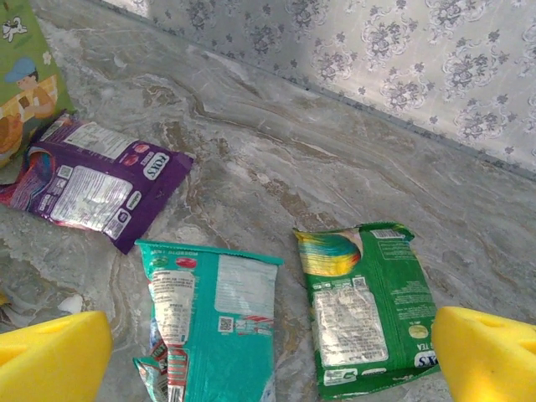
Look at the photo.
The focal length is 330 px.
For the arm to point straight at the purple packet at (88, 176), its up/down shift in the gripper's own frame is 4.6 cm down.
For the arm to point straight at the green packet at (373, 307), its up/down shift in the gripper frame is 14.2 cm down.
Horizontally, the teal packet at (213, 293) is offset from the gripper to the left.
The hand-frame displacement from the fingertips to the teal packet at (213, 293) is 4.7 cm left, 11.4 cm down and 14.5 cm forward.
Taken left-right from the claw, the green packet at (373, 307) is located 9.4 cm right.
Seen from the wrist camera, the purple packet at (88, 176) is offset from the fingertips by 18.4 cm left.
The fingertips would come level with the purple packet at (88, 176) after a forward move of 24.2 cm.
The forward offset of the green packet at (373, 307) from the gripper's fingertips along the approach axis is 15.7 cm.
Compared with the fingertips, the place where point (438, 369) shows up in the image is lower.
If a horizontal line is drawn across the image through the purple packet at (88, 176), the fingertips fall below it.
